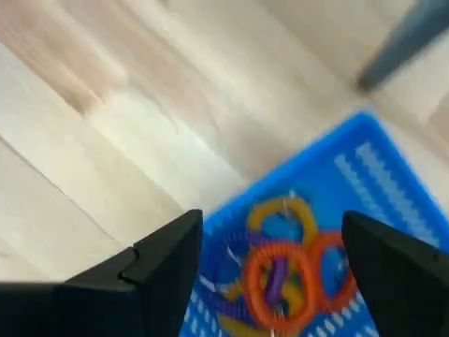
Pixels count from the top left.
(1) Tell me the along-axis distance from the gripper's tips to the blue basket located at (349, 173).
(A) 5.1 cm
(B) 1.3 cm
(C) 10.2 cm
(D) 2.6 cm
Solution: (C)
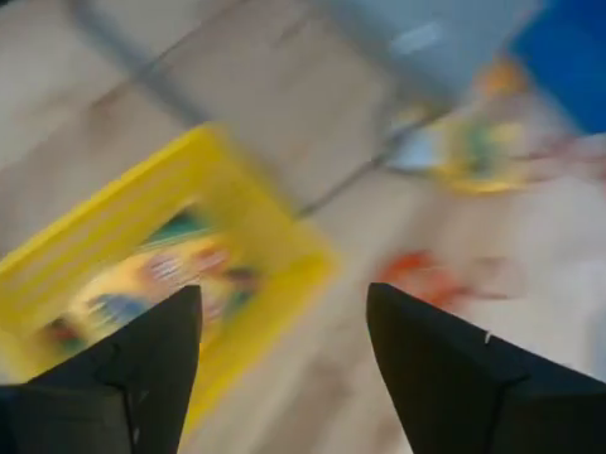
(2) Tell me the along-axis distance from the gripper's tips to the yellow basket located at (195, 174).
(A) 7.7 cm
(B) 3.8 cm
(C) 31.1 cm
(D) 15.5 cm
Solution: (D)
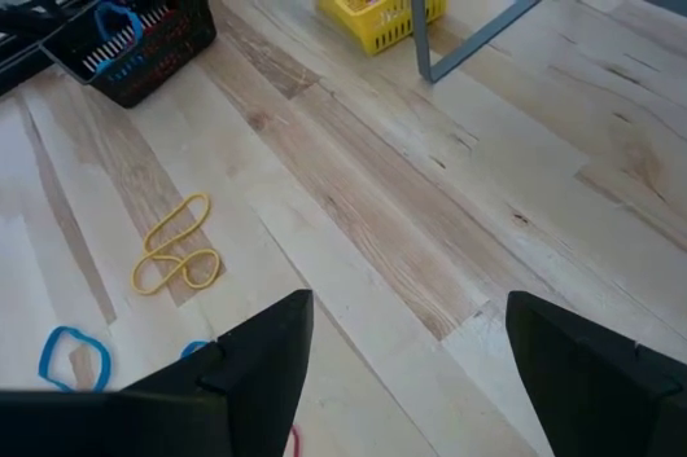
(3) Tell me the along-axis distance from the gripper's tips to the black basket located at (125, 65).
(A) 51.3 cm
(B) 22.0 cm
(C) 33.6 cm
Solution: (C)
